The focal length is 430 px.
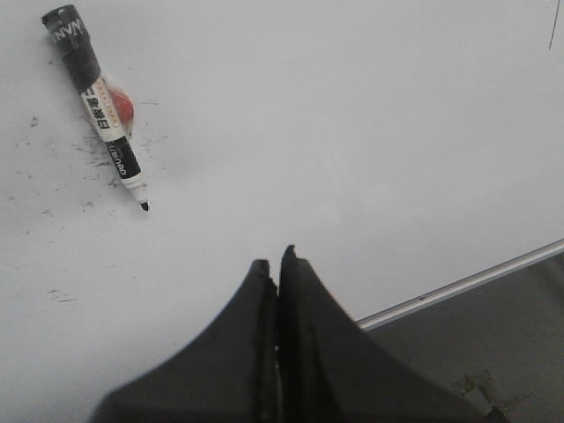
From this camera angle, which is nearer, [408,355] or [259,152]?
[259,152]

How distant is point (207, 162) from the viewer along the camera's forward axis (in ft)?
1.097

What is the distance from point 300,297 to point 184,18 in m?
0.248

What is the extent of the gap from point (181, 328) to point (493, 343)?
987 millimetres

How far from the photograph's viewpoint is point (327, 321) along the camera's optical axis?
0.085m

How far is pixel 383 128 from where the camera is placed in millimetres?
363

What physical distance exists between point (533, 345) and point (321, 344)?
124.9cm

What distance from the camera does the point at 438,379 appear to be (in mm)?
1072

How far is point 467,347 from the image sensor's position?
3.624ft

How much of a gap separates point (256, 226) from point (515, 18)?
10.71 inches

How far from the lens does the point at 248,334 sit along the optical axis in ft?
0.262

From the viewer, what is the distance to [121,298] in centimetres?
36.1

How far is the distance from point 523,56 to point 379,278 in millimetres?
236

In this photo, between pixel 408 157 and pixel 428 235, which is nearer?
pixel 408 157

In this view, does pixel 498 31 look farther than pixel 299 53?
Yes

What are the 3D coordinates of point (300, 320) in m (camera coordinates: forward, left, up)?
(0.088, -0.004, -0.026)

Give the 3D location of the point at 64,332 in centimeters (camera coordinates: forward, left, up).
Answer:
(36.0, 18.0, -11.6)

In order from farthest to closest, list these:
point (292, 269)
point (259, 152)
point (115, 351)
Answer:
point (115, 351)
point (259, 152)
point (292, 269)

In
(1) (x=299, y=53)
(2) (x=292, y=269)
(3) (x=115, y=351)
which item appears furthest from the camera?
(3) (x=115, y=351)

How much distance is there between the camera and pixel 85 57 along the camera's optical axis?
261 mm

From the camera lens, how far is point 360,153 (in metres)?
0.367

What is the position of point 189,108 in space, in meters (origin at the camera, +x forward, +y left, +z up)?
(0.315, 0.068, 0.060)

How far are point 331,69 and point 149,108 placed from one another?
0.454 ft
